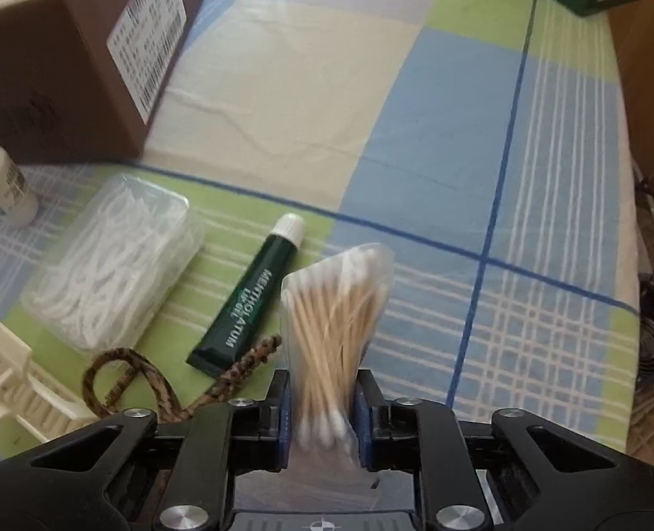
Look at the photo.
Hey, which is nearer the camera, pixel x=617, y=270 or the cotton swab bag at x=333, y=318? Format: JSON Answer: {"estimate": "cotton swab bag at x=333, y=318"}
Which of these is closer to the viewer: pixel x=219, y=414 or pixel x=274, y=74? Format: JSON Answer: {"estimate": "pixel x=219, y=414"}
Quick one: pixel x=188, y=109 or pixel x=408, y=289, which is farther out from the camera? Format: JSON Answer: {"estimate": "pixel x=188, y=109"}
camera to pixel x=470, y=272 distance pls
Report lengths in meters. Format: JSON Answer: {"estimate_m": 0.221}
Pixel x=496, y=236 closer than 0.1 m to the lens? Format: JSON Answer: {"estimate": false}
